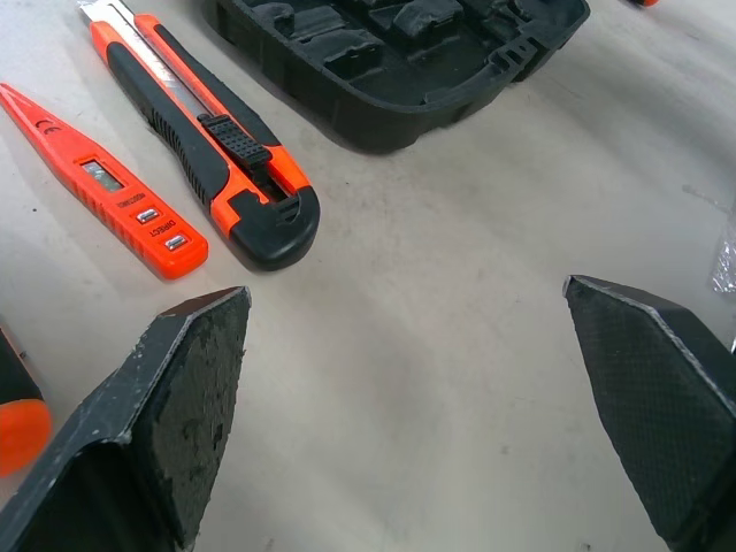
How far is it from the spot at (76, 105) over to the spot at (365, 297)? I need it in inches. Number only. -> 4.9
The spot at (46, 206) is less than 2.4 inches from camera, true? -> No
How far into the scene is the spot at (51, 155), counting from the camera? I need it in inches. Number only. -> 5.6
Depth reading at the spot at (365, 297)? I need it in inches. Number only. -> 6.2
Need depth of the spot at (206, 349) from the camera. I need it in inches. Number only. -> 2.9
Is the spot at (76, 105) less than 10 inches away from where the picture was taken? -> Yes
